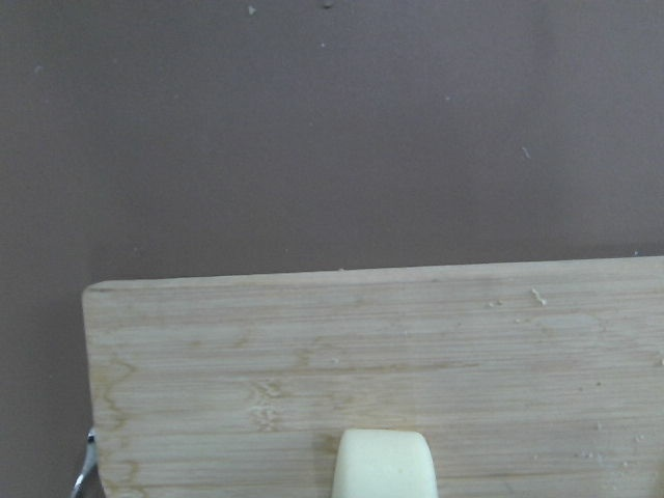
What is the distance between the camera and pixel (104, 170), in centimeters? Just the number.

20.9

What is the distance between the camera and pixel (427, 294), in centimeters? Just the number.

19.4

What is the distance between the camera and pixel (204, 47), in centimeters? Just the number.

20.4

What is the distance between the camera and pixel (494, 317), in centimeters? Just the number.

19.5

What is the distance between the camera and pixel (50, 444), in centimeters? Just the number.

21.8

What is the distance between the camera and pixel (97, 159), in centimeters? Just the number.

20.9

